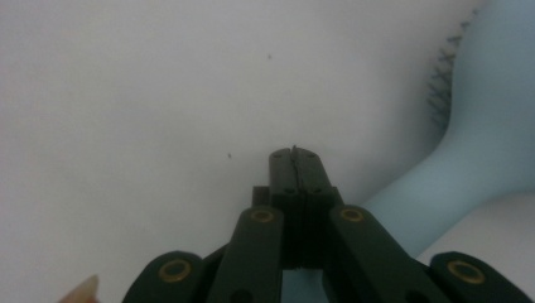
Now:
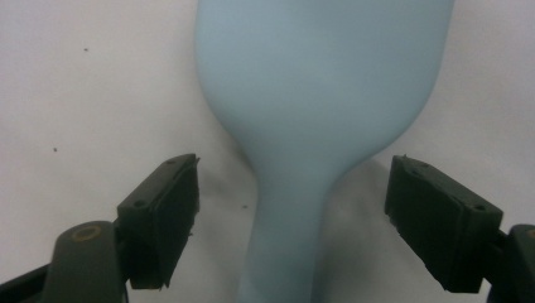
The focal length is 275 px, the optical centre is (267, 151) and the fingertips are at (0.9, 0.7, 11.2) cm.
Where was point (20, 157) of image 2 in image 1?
[193, 161]
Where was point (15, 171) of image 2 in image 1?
[187, 175]
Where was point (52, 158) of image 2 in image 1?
[225, 165]
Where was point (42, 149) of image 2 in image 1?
[216, 156]
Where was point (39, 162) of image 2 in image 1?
[212, 167]
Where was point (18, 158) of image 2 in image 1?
[191, 162]
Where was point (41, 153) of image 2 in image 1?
[214, 160]
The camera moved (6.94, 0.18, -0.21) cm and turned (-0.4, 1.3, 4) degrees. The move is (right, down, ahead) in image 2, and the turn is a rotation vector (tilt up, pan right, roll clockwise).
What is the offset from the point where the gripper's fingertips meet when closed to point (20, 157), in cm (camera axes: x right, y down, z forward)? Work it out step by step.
Match in image 1: (193, 161)
Lens distortion: small
With the camera's turn undone = (193, 161) rotated by (0.4, -1.3, -4) degrees = (187, 165)
Disparity in x = 187 − 20 = 167 px
Pixels from centre = 187 − 267 = -80 px
Depth = (focal length × move right − pixels from centre × move ahead) / disparity = (275 × 6.94 − (-80) × (-0.21)) / 167 = (1908.5 − 16.8) / 167 = 1891.7 / 167 = 11.3 cm
Right of the camera = (x − centre x) × depth / focal length = (20 − 267) × 11.3 / 275 = -10.1 cm
Down from the camera = (y − centre y) × depth / focal length = (157 − 151) × 11.3 / 275 = 0.2 cm
Offset = (right, down, depth) − fingertips = (-10.1, 0.2, 11.3) − (0.9, 0.7, 11.2) = (-11.0, -0.5, 0.1) cm
If I closed now, would that point be between the fingertips? no
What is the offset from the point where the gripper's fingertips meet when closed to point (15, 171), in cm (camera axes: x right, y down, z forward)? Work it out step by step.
Match in image 1: (187, 175)
Lens distortion: small
With the camera's turn undone = (187, 175) rotated by (0.4, -1.3, -4) degrees = (182, 179)
Disparity in x = 182 − 15 = 167 px
Pixels from centre = 182 − 267 = -85 px
Depth = (focal length × move right − pixels from centre × move ahead) / disparity = (275 × 6.94 − (-85) × (-0.21)) / 167 = (1908.5 − 17.85) / 167 = 1890.65 / 167 = 11.3 cm
Right of the camera = (x − centre x) × depth / focal length = (15 − 267) × 11.3 / 275 = -10.4 cm
Down from the camera = (y − centre y) × depth / focal length = (171 − 151) × 11.3 / 275 = 0.8 cm
Offset = (right, down, depth) − fingertips = (-10.4, 0.8, 11.3) − (0.9, 0.7, 11.2) = (-11.3, 0.1, 0.1) cm
If I closed now, would that point be between the fingertips? no
